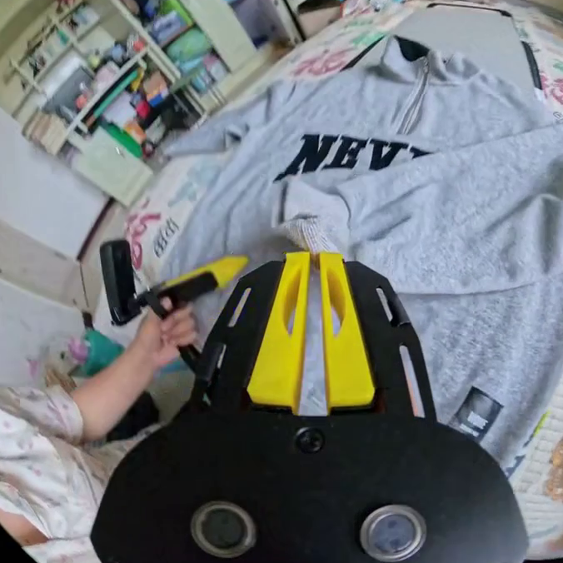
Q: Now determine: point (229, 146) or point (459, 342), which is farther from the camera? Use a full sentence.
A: Between point (229, 146) and point (459, 342), the one lying at greater depth is point (229, 146).
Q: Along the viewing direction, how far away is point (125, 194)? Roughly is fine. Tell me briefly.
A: The photo places point (125, 194) at a depth of 2.59 m.
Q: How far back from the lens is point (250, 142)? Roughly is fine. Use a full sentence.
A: From the viewpoint of this photo, point (250, 142) is 0.63 m away.
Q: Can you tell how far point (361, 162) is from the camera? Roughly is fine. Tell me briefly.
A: Point (361, 162) has a depth from the camera of 0.43 m.
